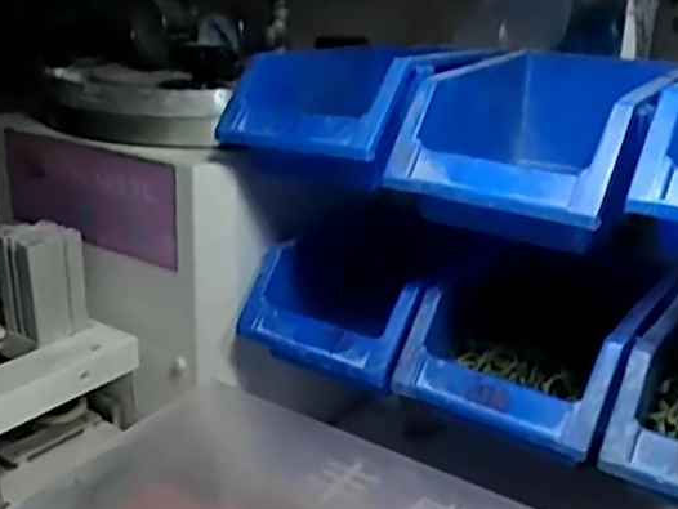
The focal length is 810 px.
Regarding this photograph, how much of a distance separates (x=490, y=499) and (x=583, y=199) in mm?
169

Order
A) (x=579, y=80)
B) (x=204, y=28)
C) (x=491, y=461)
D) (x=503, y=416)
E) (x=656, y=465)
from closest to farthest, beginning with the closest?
(x=656, y=465) < (x=503, y=416) < (x=579, y=80) < (x=204, y=28) < (x=491, y=461)

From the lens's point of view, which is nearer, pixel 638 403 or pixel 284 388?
pixel 638 403

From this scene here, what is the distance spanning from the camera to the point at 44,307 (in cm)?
58.0

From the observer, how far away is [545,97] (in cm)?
56.1

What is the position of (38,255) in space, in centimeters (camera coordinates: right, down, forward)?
(-21.0, 0.1, 56.5)

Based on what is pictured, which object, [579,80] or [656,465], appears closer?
[656,465]

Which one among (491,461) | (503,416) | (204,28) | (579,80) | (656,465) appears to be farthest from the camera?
(491,461)

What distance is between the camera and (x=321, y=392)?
0.648m

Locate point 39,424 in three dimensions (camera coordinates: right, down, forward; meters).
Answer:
(-0.222, 0.126, 0.601)

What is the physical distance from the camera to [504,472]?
681mm

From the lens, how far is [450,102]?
18.70 inches

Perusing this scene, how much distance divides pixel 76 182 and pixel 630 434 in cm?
43.4

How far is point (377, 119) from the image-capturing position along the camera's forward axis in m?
0.465

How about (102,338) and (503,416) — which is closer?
(503,416)

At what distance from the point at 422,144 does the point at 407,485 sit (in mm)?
190

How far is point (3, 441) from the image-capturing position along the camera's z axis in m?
0.573

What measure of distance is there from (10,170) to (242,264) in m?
0.237

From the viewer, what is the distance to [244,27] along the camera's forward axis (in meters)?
0.606

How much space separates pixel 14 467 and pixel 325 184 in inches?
11.79

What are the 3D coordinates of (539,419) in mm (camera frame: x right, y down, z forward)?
(110, 90, 447)

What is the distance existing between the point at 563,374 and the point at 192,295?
256mm

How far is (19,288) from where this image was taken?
1.890 ft
